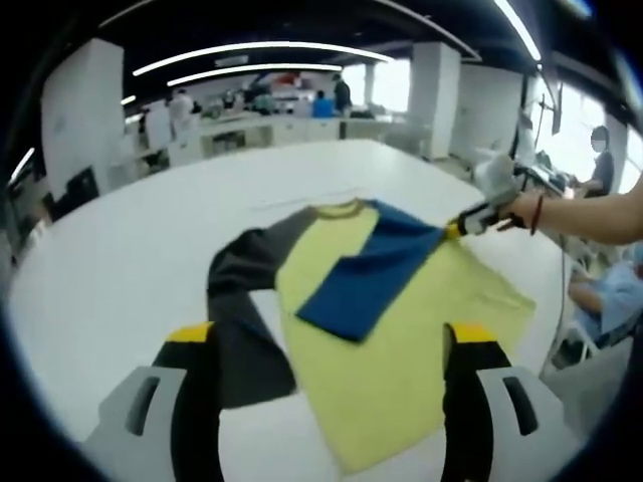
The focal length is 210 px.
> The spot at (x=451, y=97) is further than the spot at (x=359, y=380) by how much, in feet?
About 10.1 feet.
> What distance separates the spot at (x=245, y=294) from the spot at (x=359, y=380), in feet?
About 0.6 feet.
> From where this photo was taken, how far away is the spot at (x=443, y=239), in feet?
About 1.2 feet.
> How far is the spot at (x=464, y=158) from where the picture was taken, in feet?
About 12.9 feet.
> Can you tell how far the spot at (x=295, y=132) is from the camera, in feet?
About 7.1 feet.
